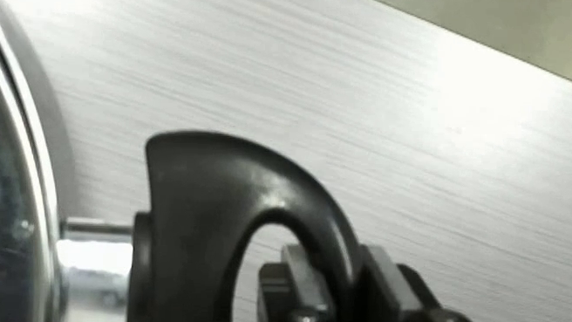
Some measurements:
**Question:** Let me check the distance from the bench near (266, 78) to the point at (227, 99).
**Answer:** The 3D distance between the bench near (266, 78) and the point at (227, 99) comes to 0.7 inches.

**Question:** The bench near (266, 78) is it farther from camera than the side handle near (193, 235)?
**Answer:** Yes.

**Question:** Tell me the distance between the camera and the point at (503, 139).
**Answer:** Looking through the camera, the point at (503, 139) is about 11.6 inches away.

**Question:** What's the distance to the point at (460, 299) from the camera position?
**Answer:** The depth of the point at (460, 299) is 11.6 inches.

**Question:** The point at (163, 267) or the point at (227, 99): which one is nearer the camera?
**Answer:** Looking at the point at (163, 267) and the point at (227, 99), the camera sits closer to the point at (163, 267).

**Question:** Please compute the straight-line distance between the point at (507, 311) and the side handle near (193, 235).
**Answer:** The 3D distance between the point at (507, 311) and the side handle near (193, 235) comes to 7.9 inches.

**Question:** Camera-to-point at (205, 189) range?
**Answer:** Relative to the camera, the point at (205, 189) sits at a depth of 6.1 inches.

